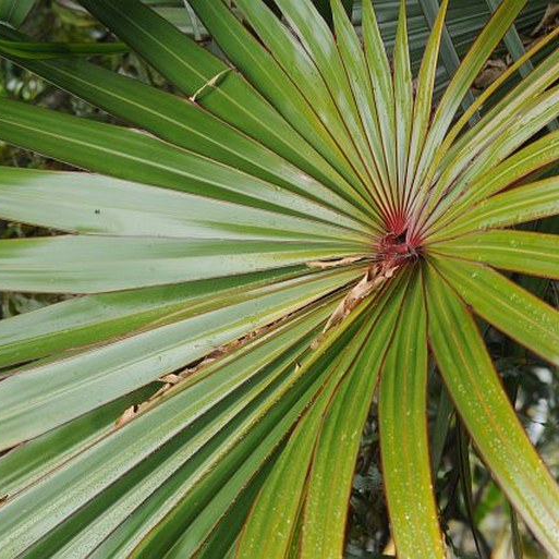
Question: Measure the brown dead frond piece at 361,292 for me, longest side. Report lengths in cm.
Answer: 11

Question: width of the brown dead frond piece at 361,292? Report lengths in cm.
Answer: 2

